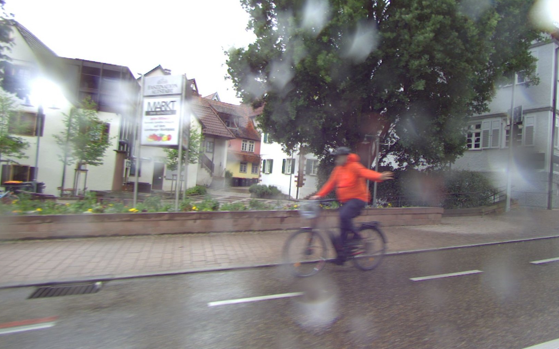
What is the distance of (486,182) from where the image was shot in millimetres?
13458

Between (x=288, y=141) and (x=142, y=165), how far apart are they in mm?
17190

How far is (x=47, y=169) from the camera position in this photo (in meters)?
22.1

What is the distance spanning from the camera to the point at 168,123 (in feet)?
29.0

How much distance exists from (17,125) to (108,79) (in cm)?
825

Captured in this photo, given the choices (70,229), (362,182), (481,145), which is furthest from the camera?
(481,145)

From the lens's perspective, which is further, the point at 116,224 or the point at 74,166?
the point at 74,166

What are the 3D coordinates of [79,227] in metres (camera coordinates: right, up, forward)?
(-4.22, -1.07, 7.30)

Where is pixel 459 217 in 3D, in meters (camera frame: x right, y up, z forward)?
(6.26, -1.43, 11.59)

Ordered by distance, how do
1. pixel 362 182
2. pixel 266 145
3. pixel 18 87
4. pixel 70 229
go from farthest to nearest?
pixel 266 145, pixel 18 87, pixel 70 229, pixel 362 182

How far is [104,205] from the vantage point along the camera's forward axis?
9155 millimetres

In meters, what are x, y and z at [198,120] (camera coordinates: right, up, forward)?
(-7.54, 4.82, 31.50)

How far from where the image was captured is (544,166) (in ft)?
46.6

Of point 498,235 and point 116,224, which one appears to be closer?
point 116,224

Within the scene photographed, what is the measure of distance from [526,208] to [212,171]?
92.8 ft

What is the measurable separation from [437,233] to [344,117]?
6.86 metres

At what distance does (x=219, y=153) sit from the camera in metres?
36.6

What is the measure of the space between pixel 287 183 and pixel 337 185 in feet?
53.3

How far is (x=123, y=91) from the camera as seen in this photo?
76.2 ft

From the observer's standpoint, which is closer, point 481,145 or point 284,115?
point 284,115

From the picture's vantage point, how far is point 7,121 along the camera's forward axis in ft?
63.4

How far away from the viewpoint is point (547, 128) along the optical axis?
14.4 meters

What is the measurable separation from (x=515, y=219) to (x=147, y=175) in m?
26.3
